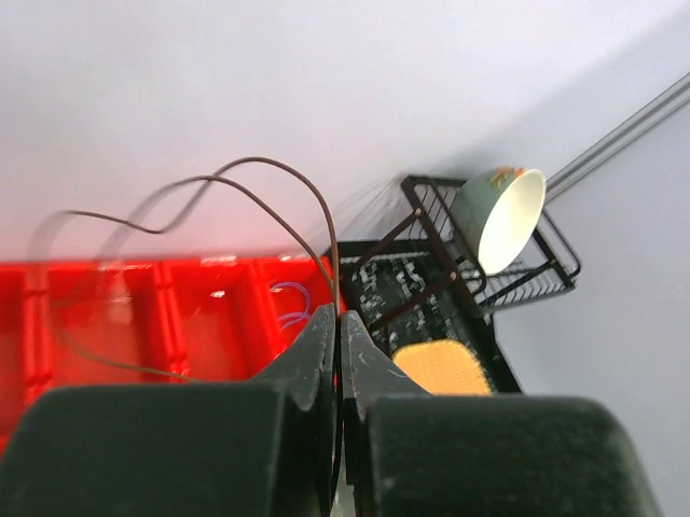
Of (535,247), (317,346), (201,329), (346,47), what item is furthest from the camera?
(535,247)

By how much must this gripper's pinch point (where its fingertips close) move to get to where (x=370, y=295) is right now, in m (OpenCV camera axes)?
(0.045, 0.040, 0.607)

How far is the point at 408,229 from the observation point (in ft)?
2.48

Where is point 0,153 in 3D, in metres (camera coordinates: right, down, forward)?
(-0.253, -0.080, 0.304)

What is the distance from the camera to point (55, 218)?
0.38m

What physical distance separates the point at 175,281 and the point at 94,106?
10.43 inches

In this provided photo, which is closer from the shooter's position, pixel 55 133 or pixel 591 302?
pixel 55 133

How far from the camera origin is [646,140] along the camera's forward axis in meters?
0.68

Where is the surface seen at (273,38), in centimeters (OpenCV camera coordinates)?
(-5.4, -16.5, 30.8)

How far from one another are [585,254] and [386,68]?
1.894 ft

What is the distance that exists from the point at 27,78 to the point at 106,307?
30.3 centimetres

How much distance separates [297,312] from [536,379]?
523 mm

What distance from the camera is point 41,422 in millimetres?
31

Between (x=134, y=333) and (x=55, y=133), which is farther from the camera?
(x=134, y=333)

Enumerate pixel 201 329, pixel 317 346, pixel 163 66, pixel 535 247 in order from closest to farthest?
pixel 317 346
pixel 163 66
pixel 201 329
pixel 535 247

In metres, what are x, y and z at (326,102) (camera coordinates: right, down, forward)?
(-0.019, -0.148, 0.388)

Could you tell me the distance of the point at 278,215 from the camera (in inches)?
20.99

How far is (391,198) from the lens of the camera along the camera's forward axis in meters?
0.62

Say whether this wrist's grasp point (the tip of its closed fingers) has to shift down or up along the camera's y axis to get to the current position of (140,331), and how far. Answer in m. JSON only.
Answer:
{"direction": "down", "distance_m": 0.064}

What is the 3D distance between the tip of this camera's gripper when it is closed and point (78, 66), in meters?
0.26

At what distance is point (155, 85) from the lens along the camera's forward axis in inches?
11.99

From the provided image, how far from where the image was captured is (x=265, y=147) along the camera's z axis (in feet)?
1.35

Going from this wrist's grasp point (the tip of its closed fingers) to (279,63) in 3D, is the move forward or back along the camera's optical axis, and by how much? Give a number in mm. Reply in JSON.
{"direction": "forward", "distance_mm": 180}

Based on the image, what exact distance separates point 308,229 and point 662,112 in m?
0.58

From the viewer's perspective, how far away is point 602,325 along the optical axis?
747mm

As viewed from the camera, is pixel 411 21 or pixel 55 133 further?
pixel 411 21

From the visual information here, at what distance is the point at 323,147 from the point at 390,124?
0.08 m
